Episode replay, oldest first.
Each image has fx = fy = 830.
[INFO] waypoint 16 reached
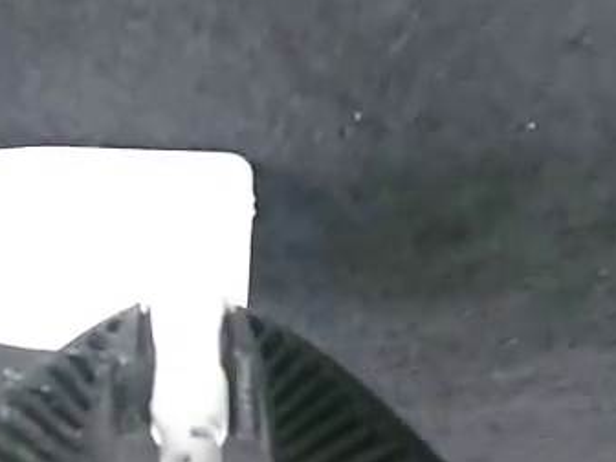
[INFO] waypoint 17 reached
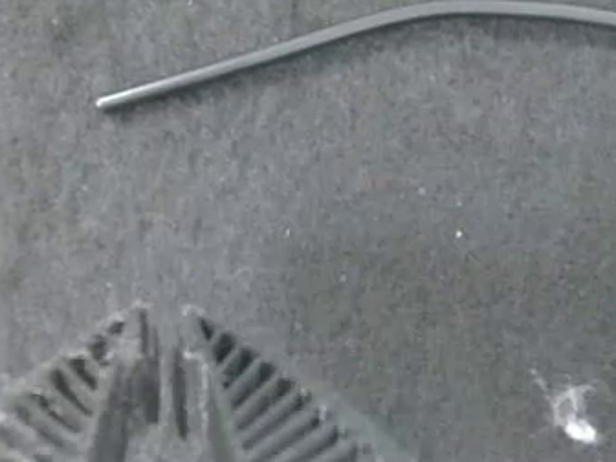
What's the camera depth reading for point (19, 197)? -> 15.6 cm.
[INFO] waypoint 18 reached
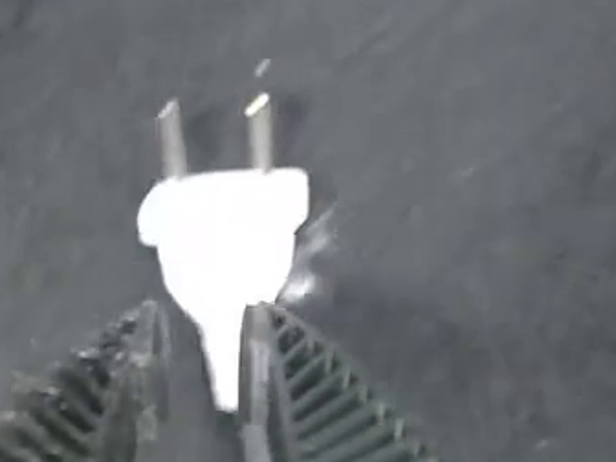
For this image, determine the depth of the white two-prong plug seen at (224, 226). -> 12.9 cm.
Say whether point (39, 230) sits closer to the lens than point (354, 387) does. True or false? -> False.
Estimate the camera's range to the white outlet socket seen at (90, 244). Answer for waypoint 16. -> 12.7 cm.
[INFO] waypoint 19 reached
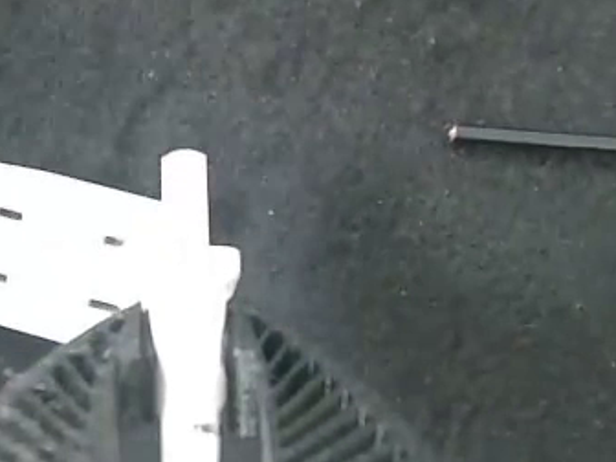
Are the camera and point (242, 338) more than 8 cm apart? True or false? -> True.
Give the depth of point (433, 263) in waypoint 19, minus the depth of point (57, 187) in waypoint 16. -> 4.5 cm.
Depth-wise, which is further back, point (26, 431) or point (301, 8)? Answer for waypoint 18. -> Point (301, 8).
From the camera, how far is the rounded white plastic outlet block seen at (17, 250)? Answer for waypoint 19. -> 14.9 cm.
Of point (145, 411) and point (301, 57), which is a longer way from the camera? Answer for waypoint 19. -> Point (301, 57).
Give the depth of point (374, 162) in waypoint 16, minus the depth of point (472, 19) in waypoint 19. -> -4.8 cm.
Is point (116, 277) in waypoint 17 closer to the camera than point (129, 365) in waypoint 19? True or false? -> False.
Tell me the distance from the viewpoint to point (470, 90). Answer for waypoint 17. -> 15.8 cm.
